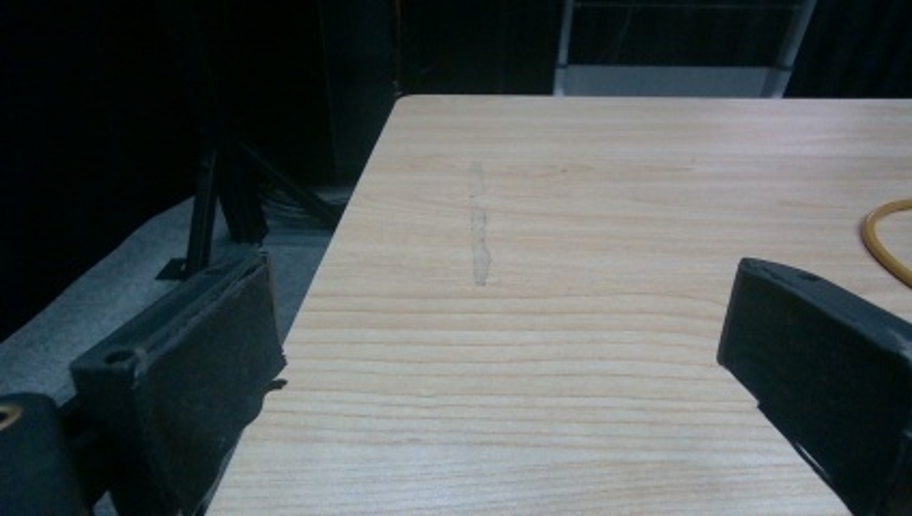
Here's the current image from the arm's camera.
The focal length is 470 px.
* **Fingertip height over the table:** 2.6 inches
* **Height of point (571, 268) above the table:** 0.0 inches
